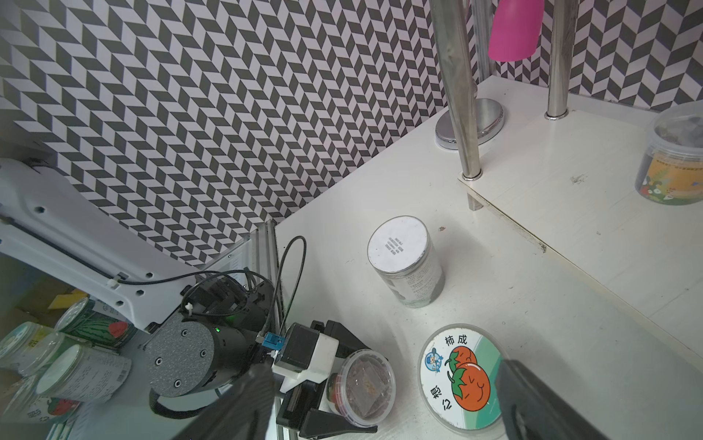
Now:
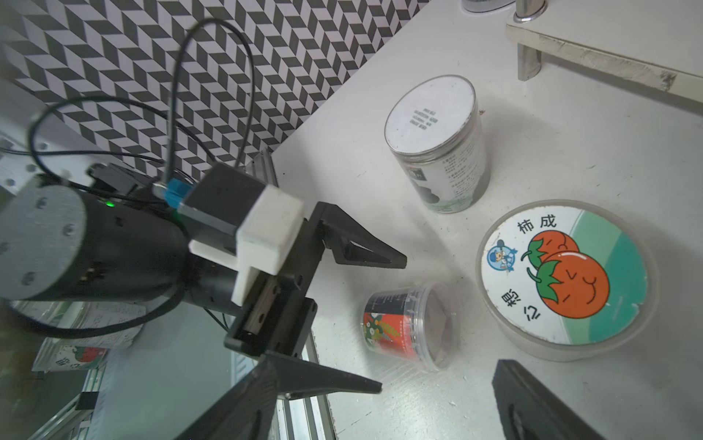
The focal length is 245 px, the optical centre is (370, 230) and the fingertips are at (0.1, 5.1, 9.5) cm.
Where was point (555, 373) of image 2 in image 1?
out of view
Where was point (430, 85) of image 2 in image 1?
[401, 220]
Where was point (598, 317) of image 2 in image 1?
[482, 411]
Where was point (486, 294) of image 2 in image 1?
[421, 388]
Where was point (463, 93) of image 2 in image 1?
[421, 233]
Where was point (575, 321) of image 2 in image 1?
[470, 412]
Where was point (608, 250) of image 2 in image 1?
[492, 366]
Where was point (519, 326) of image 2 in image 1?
[439, 413]
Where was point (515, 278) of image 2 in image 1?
[440, 378]
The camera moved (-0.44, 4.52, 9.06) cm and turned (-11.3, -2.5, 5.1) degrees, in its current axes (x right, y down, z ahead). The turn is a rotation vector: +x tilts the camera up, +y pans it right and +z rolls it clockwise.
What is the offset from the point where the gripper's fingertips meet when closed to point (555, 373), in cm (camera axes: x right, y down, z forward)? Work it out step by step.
Same point in image 1: out of view, so can't triangulate
Depth ≈ 18.1 cm
Right of the camera ≈ 13.6 cm
Down from the camera ≈ 9.8 cm
Offset = (right, down, depth) - fingertips = (13.6, 9.8, 18.1) - (0.1, 5.1, 9.5) = (13.5, 4.7, 8.6) cm
Between the fingers? no
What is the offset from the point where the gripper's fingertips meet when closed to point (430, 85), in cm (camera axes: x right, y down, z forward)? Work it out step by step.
Same point in image 1: (401, 220)
Lens distortion: small, but non-square pixels can throw off triangulation
Depth ≈ 22.4 cm
Right of the camera ≈ 5.5 cm
Down from the camera ≈ -12.4 cm
Offset = (right, down, depth) - fingertips = (5.5, -12.4, 22.4) - (0.1, 5.1, 9.5) = (5.4, -17.5, 12.9) cm
Between the fingers? no
